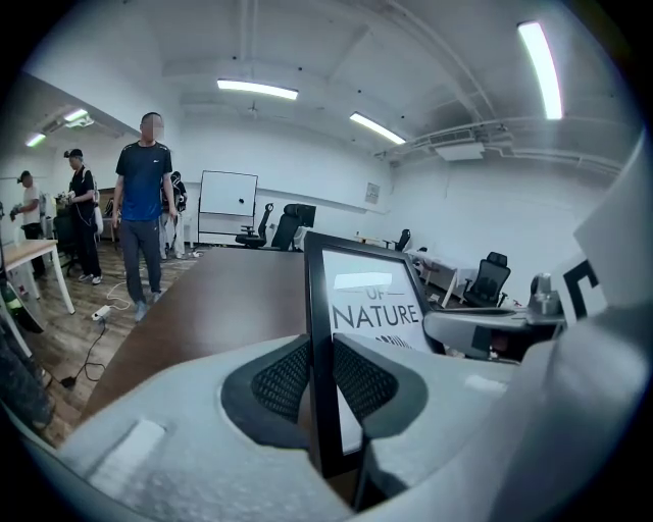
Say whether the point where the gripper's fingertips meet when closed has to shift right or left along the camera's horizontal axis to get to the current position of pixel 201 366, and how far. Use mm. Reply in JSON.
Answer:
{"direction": "left", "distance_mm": 66}

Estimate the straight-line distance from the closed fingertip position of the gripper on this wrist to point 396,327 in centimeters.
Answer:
7.1

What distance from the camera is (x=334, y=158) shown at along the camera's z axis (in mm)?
3490

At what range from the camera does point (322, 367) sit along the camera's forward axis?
0.325 ft

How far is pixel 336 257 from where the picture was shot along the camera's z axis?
0.487 ft

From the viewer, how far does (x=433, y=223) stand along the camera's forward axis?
3.109 meters

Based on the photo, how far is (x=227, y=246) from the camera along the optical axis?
325.3cm

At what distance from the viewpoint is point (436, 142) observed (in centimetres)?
212.7

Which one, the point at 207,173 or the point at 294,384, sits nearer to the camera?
the point at 294,384

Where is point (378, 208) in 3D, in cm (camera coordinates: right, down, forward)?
(171.3, -151.6, 439.4)

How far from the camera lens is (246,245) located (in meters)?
2.565

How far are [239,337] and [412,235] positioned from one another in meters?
4.256

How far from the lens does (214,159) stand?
258.1 centimetres

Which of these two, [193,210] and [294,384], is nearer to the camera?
[294,384]

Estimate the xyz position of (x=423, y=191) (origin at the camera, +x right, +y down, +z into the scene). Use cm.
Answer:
(259.1, -170.5, 330.0)

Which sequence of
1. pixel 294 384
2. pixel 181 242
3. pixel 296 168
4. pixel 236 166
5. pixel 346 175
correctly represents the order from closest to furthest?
1. pixel 294 384
2. pixel 181 242
3. pixel 236 166
4. pixel 296 168
5. pixel 346 175

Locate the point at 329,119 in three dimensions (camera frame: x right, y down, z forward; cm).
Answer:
(16.9, -305.1, 270.8)

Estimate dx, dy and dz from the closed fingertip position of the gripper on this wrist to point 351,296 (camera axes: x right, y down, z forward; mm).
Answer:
(19, -19, 26)

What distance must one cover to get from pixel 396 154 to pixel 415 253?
2834mm

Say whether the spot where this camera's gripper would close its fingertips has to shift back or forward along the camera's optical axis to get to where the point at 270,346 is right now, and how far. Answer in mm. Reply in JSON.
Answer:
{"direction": "back", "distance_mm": 27}

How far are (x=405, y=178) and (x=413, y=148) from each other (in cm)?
102.1

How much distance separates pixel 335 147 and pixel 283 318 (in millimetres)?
4251

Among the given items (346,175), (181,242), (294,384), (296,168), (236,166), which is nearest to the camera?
(294,384)

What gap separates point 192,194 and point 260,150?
1.790 metres

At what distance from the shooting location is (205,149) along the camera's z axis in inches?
95.47

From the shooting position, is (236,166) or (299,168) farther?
(299,168)

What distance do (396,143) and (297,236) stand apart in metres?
3.379
